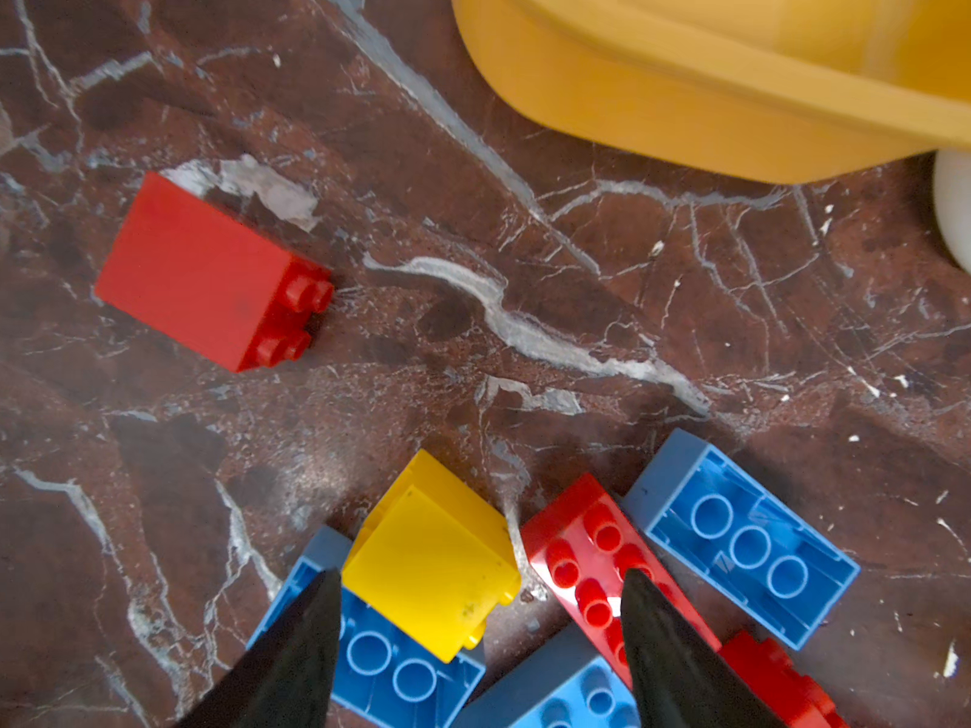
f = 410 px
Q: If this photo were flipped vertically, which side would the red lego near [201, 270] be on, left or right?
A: left
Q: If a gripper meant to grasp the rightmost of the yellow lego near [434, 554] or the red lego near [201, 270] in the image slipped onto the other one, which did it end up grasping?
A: the red lego
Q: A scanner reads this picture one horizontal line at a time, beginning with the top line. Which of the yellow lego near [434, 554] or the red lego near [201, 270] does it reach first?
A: the red lego
